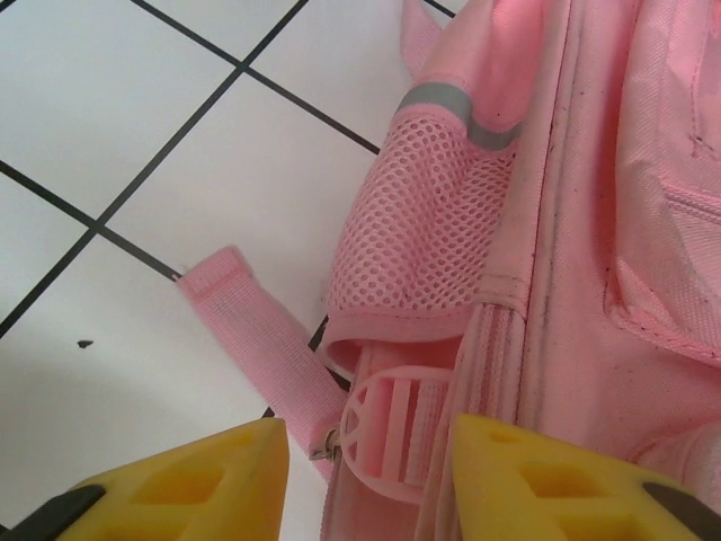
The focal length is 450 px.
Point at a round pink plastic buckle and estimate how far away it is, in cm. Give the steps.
Position in the image: (391, 414)
Opposite edges: (374, 489), (403, 367)
Apparent span = √((403 - 374)² + (489 - 367)²) = 125 px
Physical span ≈ 3.3 cm
Depth = focal length × physical span / apparent span = 450 × 3.3 / 125 = 11.9 cm
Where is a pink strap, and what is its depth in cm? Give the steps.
Position in the image: (251, 326)
Opposite edges: (240, 367), (296, 322)
Apparent span = √((296 - 240)² + (367 - 322)²) = 72 px
Physical span ≈ 2.8 cm
Depth = focal length × physical span / apparent span = 450 × 2.8 / 72 = 17.5 cm
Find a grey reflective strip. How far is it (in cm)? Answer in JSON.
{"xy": [444, 95], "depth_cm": 14.6}
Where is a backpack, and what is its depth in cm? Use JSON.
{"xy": [526, 269], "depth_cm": 11.3}
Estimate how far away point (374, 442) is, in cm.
11.9
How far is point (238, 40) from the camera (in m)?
0.21
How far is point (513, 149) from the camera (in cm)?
15.1
